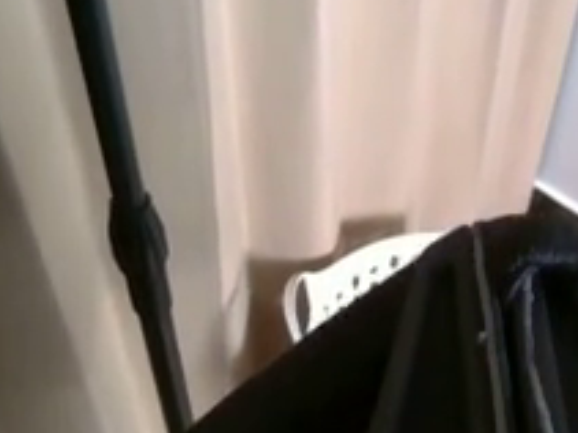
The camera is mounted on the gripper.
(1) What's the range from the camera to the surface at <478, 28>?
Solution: 1.25 m
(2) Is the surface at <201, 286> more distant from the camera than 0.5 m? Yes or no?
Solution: Yes
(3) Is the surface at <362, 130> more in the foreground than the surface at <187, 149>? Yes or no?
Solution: No
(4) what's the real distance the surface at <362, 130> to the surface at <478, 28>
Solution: 0.23 m
